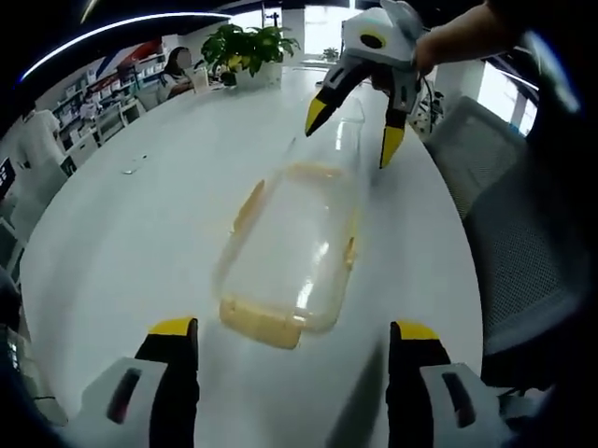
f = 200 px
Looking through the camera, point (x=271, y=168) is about 263 mm away.
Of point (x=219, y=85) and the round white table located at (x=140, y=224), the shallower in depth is the round white table located at (x=140, y=224).
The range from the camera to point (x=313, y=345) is 130 mm.
